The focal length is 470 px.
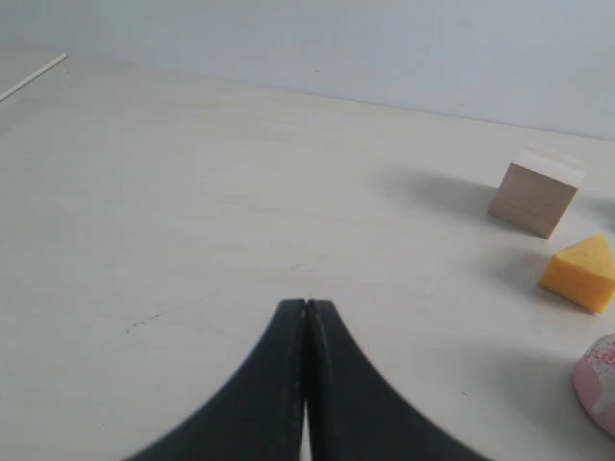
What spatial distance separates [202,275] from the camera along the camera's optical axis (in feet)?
1.178

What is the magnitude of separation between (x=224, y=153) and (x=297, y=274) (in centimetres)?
19.1

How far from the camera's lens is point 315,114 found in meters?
0.610

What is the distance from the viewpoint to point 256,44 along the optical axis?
630 mm

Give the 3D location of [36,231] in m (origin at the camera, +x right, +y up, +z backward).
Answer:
(-0.211, -0.018, -0.375)

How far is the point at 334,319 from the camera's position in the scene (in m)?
0.105

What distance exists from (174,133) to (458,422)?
399mm

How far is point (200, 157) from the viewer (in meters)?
0.493

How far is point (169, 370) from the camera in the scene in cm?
29.2

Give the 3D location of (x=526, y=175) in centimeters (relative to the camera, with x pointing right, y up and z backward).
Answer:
(20.3, 3.1, -43.8)

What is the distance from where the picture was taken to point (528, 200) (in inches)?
17.57

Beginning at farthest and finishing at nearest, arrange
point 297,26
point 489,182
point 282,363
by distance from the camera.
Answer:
1. point 297,26
2. point 489,182
3. point 282,363

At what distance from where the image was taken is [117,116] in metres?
0.540

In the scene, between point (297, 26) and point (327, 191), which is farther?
point (297, 26)

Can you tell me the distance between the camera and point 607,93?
2.061 feet

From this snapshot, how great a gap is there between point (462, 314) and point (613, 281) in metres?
0.116

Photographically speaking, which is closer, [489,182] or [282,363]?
[282,363]

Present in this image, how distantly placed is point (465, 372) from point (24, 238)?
0.338 meters

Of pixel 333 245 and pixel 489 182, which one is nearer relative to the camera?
pixel 333 245

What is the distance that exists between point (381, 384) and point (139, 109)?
0.543m

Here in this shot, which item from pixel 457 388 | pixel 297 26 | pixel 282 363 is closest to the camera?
pixel 282 363

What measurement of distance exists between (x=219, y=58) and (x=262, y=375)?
0.622 meters

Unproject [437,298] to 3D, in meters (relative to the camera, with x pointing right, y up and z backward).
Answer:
(0.103, -0.069, -0.371)
